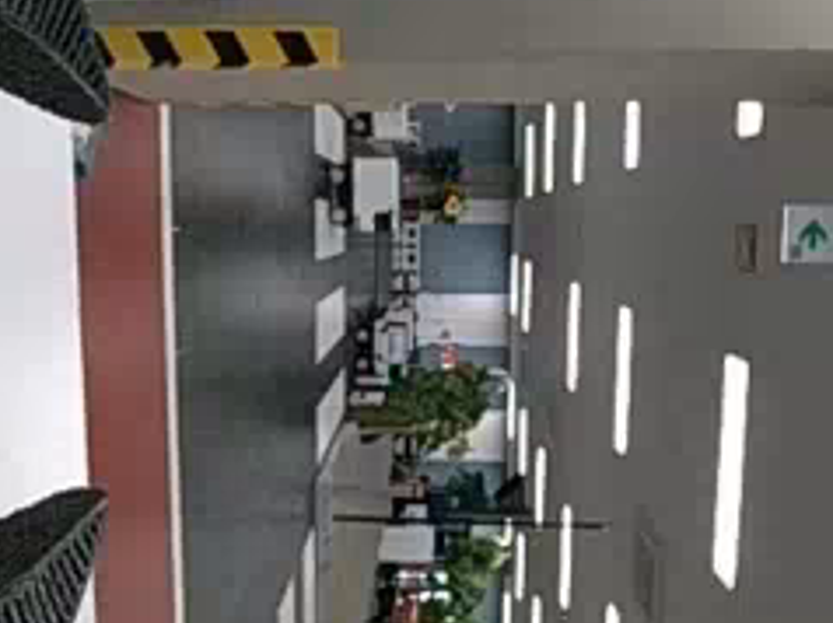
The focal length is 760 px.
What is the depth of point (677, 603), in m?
5.024
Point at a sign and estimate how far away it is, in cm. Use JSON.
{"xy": [817, 222], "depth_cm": 290.5}
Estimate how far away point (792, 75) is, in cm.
225.2
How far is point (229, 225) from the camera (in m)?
4.025
